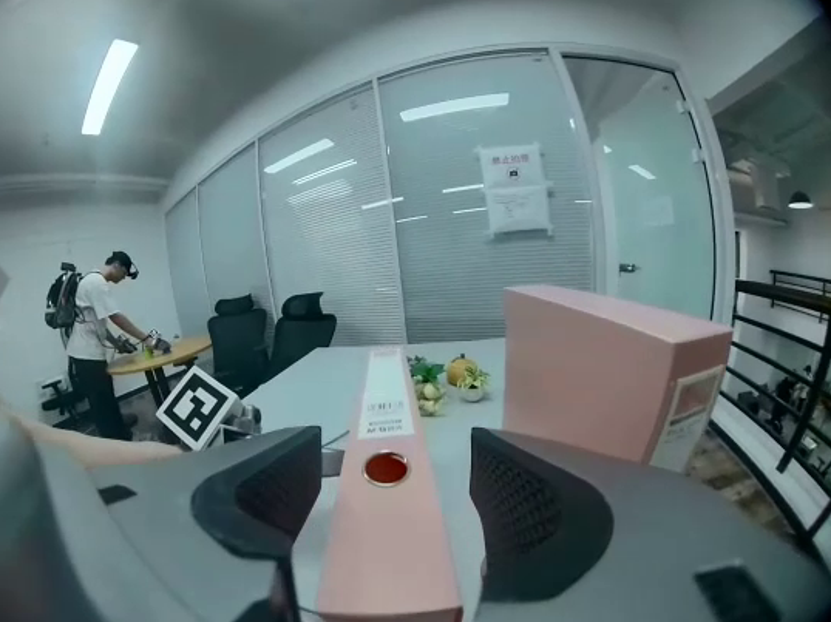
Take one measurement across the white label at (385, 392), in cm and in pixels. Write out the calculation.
Actual size: about 4.5 cm
Edge pixels: (364, 394), (410, 391)
Apparent size = sqrt((410 - 364)^2 + (394 - 391)^2) = 46 px
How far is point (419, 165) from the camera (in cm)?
119.4
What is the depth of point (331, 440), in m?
0.488
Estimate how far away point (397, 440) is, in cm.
15.2
